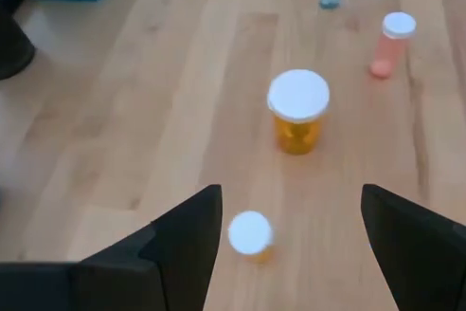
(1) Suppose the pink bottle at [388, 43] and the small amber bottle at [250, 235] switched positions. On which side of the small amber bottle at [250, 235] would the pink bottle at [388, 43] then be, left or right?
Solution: left
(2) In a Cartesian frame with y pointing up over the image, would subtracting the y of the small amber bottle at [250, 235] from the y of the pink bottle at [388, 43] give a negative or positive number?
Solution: positive
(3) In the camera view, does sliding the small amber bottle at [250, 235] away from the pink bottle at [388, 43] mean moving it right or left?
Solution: left
